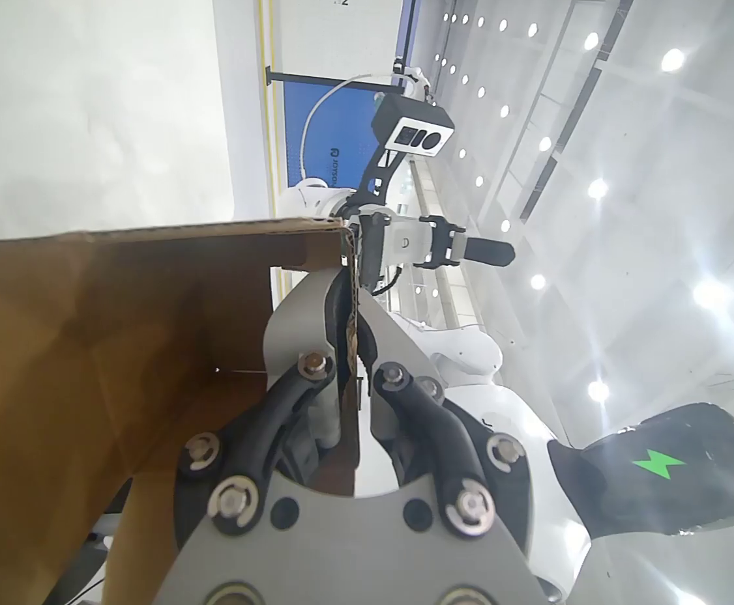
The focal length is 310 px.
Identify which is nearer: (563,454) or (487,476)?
(487,476)

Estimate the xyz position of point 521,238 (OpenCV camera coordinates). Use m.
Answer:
(2.728, -1.130, 5.548)

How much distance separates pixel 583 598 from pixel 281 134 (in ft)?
21.586

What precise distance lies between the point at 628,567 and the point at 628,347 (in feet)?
8.288

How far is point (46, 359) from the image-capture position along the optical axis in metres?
0.121

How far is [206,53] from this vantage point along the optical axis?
45.8 cm

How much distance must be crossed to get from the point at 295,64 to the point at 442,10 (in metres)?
5.421

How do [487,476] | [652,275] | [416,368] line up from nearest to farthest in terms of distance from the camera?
[487,476] < [416,368] < [652,275]

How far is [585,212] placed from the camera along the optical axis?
14.461 feet

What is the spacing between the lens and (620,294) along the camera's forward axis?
12.894 ft

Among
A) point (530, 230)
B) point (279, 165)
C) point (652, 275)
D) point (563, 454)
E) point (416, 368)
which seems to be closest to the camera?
point (416, 368)

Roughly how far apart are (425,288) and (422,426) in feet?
21.461

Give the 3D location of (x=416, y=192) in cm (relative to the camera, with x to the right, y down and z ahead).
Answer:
(115.7, -255.4, 721.1)

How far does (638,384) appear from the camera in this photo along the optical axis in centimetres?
367.7

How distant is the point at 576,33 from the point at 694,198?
117.96 inches

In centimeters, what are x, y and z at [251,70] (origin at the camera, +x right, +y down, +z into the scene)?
(-85.5, -172.6, 217.1)

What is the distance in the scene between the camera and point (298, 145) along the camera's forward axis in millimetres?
2940

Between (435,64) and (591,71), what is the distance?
3461 mm

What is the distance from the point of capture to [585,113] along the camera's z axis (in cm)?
433.2

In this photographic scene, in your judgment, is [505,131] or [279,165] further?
[505,131]

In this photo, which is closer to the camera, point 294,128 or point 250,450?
point 250,450

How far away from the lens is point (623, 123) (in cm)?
381.8

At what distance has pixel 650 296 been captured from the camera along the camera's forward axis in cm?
359.8
